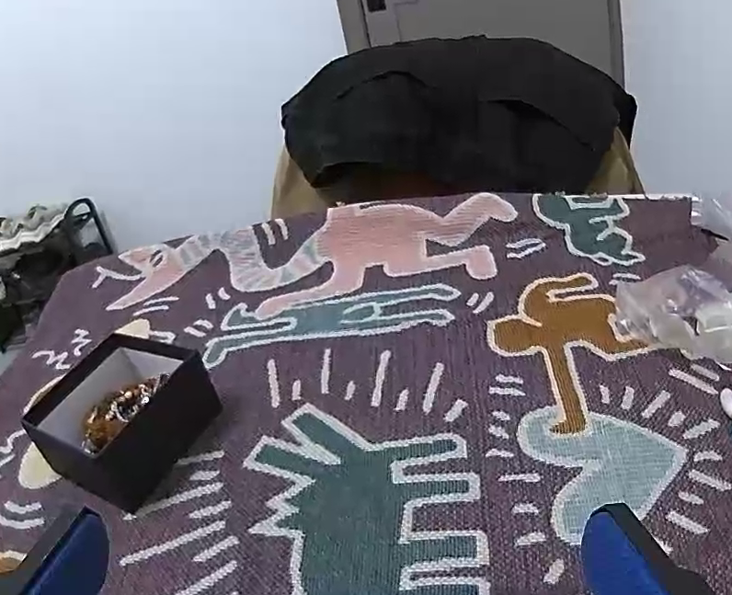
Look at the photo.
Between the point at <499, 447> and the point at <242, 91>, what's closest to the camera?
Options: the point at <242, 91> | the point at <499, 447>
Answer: the point at <499, 447>
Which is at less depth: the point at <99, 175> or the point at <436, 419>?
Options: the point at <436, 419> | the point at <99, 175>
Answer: the point at <436, 419>
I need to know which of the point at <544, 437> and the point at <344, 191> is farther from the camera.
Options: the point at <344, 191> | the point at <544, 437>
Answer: the point at <344, 191>
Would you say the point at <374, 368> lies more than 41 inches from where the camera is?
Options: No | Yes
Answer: No
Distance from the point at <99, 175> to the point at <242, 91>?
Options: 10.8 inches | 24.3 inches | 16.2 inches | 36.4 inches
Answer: 24.3 inches
